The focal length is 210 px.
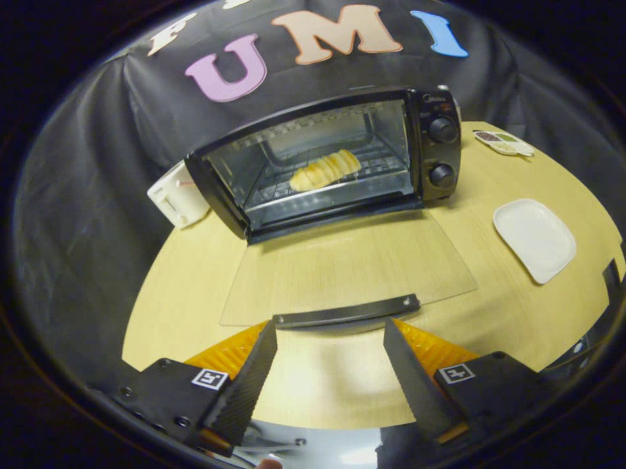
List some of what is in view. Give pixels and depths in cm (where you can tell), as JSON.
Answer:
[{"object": "empty white plate", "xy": [535, 239]}, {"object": "black toaster oven", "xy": [437, 150], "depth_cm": 21.2}, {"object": "round wooden table", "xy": [182, 306], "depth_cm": 31.2}, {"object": "golden ridged bread roll", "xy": [324, 170], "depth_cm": 27.2}]

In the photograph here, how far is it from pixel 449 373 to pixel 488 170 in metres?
0.451

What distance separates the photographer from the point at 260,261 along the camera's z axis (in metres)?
0.326

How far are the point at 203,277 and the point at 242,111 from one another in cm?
63.5

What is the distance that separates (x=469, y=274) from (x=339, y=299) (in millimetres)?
158

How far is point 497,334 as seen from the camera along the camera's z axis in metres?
0.129

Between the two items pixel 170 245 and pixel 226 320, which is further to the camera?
pixel 170 245

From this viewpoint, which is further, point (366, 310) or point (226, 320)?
point (226, 320)

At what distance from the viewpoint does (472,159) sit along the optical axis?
35.6 cm

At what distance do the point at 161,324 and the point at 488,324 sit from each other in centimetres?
50.8

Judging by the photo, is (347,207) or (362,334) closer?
(362,334)

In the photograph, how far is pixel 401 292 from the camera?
8.39 inches

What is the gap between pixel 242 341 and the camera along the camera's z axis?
0.108 meters

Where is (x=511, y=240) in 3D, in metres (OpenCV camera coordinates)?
(0.260, 0.005, 0.190)

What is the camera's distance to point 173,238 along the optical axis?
0.534 metres

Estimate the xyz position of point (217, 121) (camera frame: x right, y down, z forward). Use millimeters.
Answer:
(-360, -477, 623)

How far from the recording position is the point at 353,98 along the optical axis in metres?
0.182

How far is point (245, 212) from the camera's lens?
0.315m
